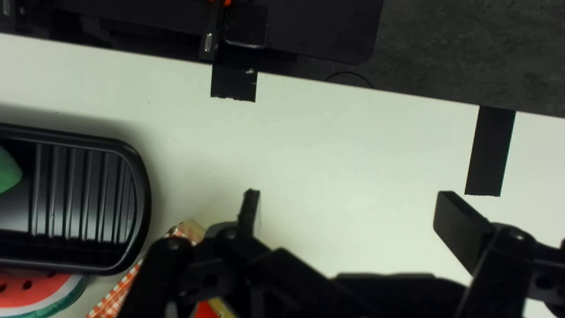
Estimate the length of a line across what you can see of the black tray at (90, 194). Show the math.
Real size ≈ 15.0 cm
Edges: (69, 273), (77, 134)
Size in pixels = √((77 − 69)² + (273 − 134)²) = 139 px
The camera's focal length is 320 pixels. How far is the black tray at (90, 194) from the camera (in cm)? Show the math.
Distance from the camera = focal length × real size / size in pixels = 320 × 15.0 / 139 = 34.5 cm
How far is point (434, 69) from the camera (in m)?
1.189
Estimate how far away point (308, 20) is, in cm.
40.8
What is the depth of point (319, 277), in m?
0.088
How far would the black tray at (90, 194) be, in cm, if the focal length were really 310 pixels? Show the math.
Distance from the camera = focal length × real size / size in pixels = 310 × 15.0 / 139 = 33.5 cm
